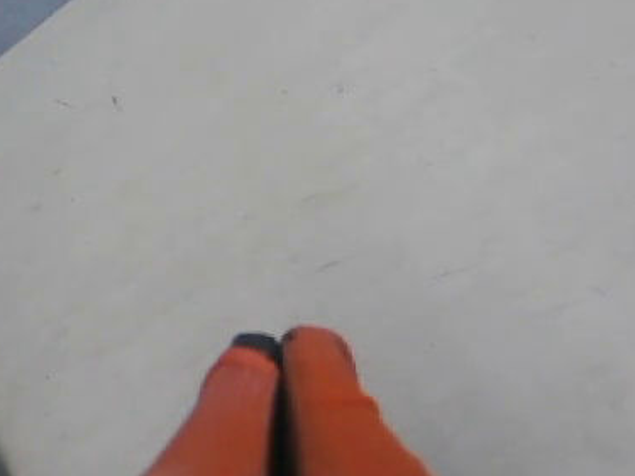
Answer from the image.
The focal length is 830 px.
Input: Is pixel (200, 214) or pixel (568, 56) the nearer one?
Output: pixel (568, 56)
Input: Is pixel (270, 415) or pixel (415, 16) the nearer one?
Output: pixel (270, 415)
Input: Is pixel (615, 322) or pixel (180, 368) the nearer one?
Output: pixel (615, 322)
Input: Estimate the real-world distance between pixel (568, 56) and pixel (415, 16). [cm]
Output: about 9.2 centimetres
